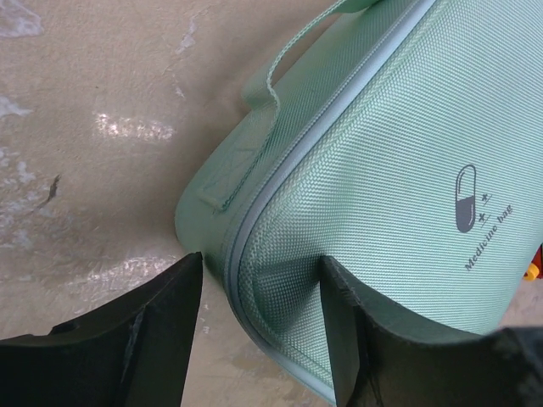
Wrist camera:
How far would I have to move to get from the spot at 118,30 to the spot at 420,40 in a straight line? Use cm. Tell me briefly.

The spot at 420,40 lies at a distance from the spot at 118,30 of about 13.8 cm.

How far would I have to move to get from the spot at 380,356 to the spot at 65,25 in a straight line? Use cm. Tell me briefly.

The spot at 65,25 lies at a distance from the spot at 380,356 of about 18.0 cm.

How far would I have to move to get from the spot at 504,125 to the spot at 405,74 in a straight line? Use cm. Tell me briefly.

The spot at 405,74 lies at a distance from the spot at 504,125 of about 8.6 cm.

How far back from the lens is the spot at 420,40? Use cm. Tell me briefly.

The spot at 420,40 lies at roughly 13.3 cm from the camera.

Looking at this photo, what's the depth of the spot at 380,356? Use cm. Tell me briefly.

The range from the camera to the spot at 380,356 is 6.4 cm.

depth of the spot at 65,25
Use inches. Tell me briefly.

Along the camera's viewing axis, the spot at 65,25 is 5.8 in out.

